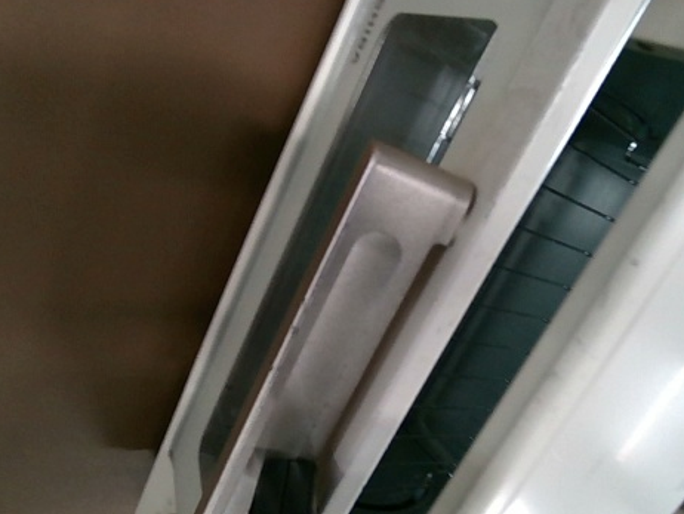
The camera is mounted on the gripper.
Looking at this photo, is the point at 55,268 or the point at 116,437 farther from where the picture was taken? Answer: The point at 116,437 is the farther one.
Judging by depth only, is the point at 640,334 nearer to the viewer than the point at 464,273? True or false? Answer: false
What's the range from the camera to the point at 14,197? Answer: 9.9in, roughly.
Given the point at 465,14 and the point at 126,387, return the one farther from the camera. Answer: The point at 126,387, by depth.
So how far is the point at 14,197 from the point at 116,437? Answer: About 6.6in apart.
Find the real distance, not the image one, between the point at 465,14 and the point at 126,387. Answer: Roughly 10.6in.
